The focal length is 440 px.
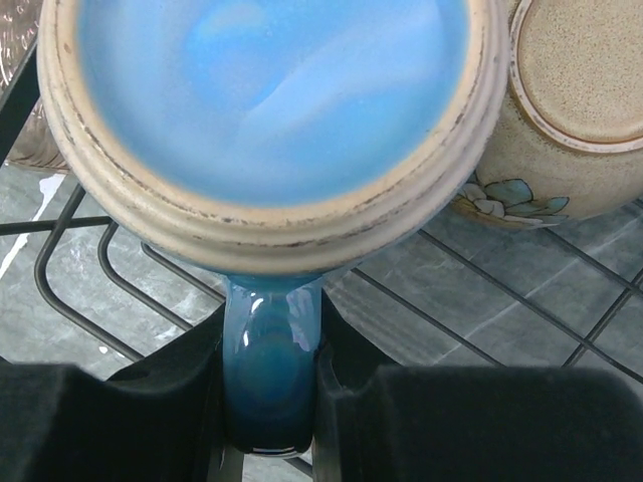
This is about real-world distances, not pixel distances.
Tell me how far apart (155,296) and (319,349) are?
16.0cm

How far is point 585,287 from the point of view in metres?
0.22

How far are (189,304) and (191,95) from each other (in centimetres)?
16.9

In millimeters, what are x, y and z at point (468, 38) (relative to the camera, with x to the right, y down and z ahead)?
(25, -35, 77)

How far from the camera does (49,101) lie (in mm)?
71

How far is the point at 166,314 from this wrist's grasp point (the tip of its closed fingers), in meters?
0.10

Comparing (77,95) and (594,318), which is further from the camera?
(594,318)

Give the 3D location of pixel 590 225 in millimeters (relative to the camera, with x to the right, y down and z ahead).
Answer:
(128, -7, 214)

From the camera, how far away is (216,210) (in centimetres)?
6.8

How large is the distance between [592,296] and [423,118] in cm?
19.0

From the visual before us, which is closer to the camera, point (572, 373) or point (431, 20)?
point (572, 373)

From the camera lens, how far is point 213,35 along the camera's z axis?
74 mm

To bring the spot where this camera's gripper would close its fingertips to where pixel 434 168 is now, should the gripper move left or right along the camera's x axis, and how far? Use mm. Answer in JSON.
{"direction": "right", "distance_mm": 33}

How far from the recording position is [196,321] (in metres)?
0.23

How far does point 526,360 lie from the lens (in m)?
0.22

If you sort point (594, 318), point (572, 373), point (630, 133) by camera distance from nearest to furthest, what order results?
point (572, 373) < point (630, 133) < point (594, 318)

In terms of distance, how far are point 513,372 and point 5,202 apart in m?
0.26

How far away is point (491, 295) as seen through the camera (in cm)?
21.9

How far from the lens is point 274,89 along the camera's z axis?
0.07m

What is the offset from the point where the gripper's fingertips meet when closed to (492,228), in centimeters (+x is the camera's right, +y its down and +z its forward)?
(9.7, -2.4, 6.7)

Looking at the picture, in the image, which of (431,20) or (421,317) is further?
(421,317)

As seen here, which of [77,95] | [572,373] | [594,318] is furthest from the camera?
[594,318]

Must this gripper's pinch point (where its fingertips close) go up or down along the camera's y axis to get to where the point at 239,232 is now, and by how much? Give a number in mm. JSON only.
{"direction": "up", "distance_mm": 19}

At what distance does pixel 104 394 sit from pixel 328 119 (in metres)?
0.05

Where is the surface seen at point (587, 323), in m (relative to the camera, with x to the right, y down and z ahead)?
(0.130, 0.041, 0.220)

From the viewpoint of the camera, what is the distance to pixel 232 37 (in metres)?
0.07

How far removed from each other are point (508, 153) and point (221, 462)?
11.1 cm
